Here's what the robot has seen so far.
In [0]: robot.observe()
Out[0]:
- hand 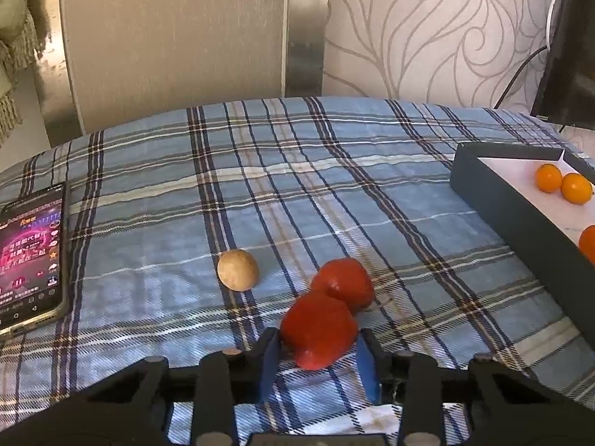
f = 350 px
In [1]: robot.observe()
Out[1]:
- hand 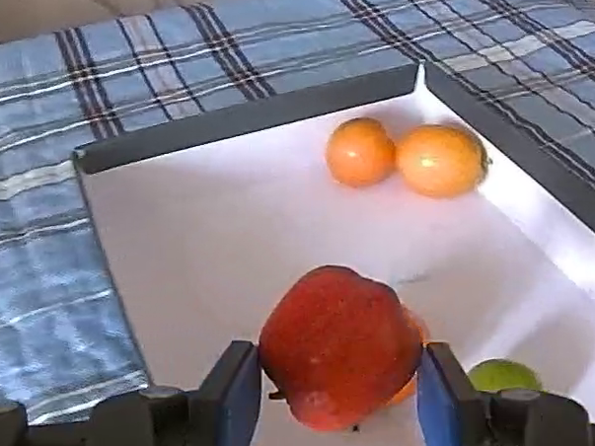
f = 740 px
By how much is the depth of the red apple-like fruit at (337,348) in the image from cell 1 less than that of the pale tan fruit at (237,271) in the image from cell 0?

4.7 cm.

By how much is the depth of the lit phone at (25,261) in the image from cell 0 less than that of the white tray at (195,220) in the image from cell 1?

12.8 cm.

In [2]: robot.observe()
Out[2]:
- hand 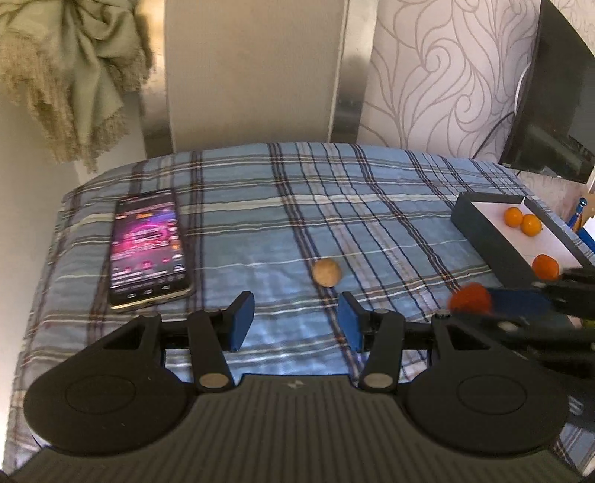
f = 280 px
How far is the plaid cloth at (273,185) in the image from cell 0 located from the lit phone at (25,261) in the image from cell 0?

20.2 cm.

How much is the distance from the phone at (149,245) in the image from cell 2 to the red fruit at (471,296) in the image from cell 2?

26.2 cm.

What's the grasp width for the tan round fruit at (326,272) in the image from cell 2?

2.4 cm.

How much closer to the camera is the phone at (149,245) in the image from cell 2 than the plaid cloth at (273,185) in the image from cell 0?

4.1 cm.

